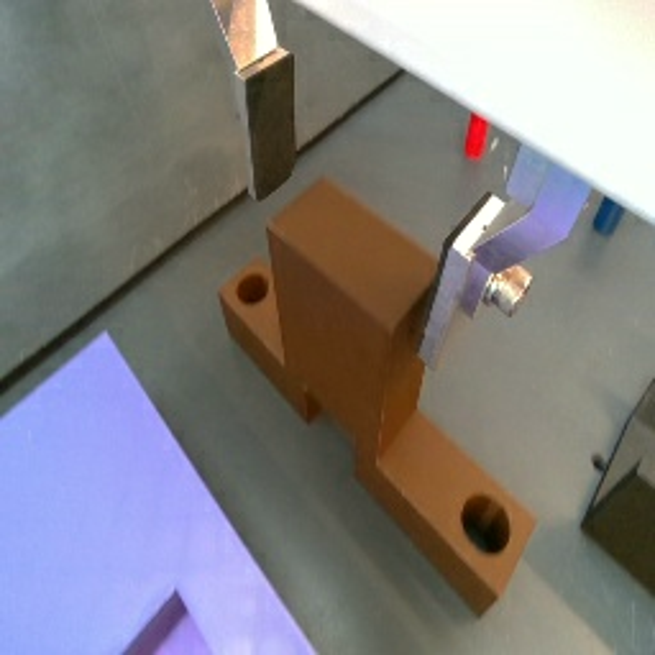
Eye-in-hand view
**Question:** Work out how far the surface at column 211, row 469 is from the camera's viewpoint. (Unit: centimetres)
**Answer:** 21.2

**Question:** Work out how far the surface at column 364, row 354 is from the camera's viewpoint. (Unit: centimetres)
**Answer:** 14.1

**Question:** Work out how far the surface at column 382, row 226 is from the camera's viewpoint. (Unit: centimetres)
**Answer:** 14.7

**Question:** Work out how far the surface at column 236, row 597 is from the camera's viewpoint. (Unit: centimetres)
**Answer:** 13.2

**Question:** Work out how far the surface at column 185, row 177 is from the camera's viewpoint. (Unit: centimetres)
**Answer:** 29.2

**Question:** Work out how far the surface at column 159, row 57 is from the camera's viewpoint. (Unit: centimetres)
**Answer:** 28.2

